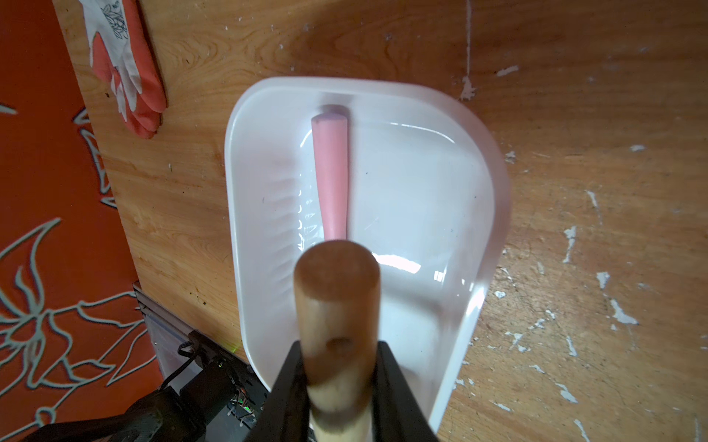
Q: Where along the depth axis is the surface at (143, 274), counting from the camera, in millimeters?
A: Approx. 485 millimetres
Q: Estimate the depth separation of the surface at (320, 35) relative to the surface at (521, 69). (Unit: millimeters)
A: Approx. 48 millimetres
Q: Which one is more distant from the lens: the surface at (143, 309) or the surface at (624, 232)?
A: The surface at (143, 309)
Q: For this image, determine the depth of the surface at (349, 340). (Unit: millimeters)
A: Approx. 62 millimetres
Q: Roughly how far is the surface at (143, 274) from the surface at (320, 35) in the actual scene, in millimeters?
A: Approx. 539 millimetres
